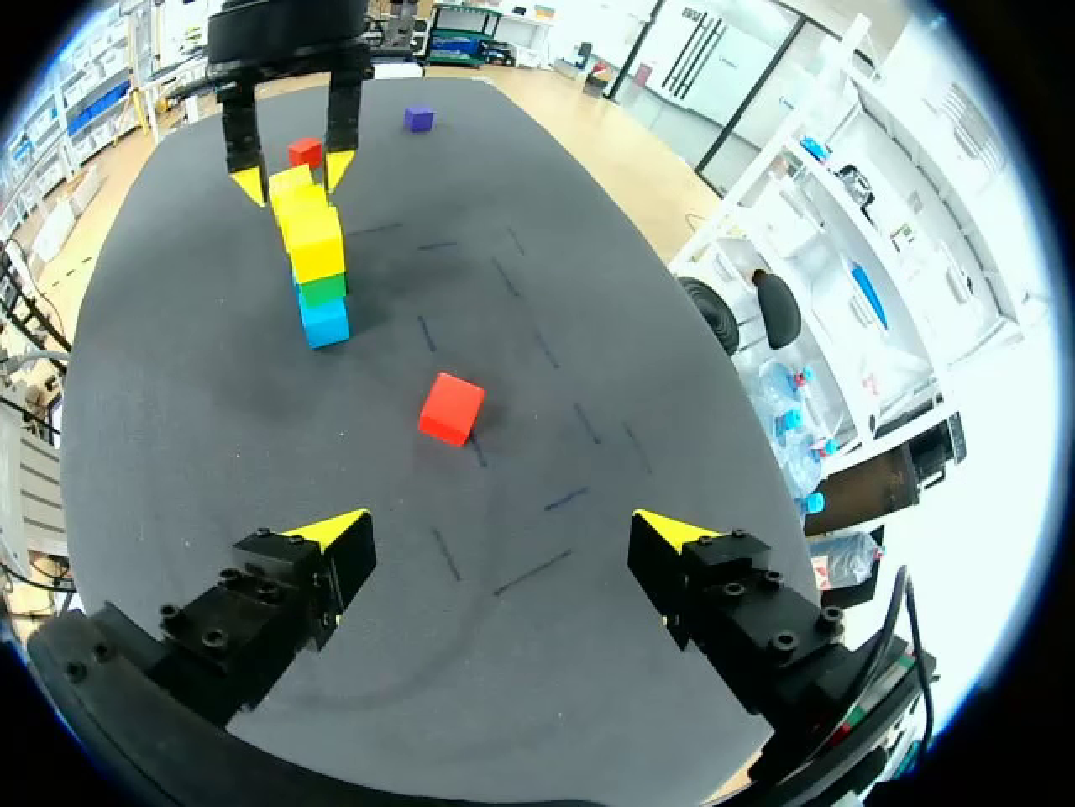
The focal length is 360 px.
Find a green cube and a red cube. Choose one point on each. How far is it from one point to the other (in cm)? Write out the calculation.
Green cube: at (326, 290), depth ~ 18.7 cm
Red cube: at (449, 412), depth ~ 20.2 cm
Difference across the image ~ 10.6 cm
Depth difference = 20.2 - 18.7 = 1.5 cm
Distance = sqrt(difference across the image**2 + depth difference**2) = sqrt(10.6**2 + 1.5**2) = 10.7 cm
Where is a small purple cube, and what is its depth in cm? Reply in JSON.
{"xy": [420, 116], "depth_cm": 35.3}
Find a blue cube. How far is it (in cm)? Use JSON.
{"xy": [326, 327], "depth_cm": 20.8}
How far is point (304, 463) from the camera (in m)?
0.19
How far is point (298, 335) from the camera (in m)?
0.22
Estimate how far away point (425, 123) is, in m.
0.37
